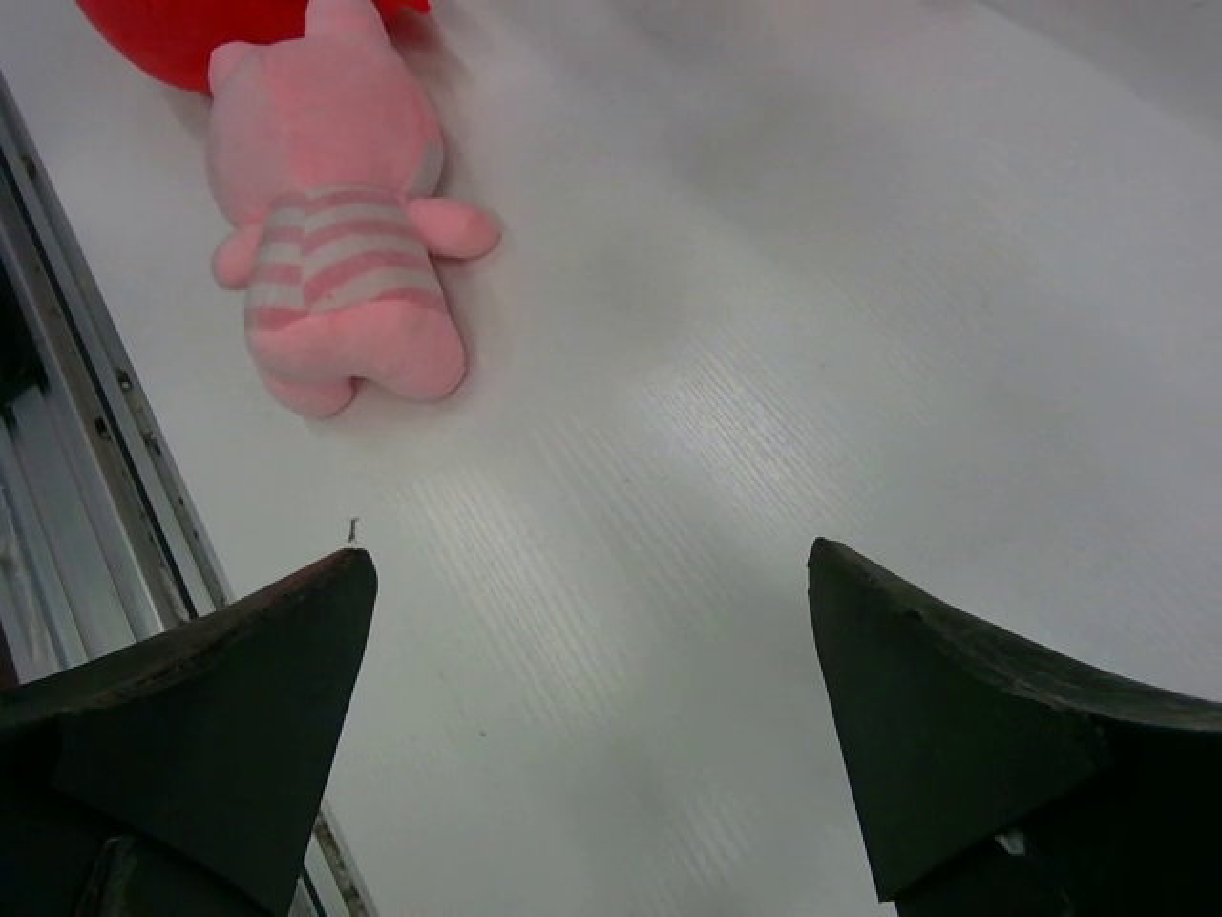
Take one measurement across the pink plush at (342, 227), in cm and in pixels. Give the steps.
Actual span ≈ 18.9 cm
Edges: (251, 45), (428, 399)
Span in the image = √((428 − 251)² + (399 − 45)²) = 396 px
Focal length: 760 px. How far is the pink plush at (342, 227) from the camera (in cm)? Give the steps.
Depth = focal length × actual span ÷ span in the image = 760 × 18.9 ÷ 396 = 36.3 cm
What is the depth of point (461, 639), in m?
0.329
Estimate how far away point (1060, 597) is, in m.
0.265
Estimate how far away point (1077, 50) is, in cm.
31.2
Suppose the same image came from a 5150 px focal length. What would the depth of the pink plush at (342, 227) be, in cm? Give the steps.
Depth = focal length × actual span ÷ span in the image = 5150 × 18.9 ÷ 396 = 245.8 cm
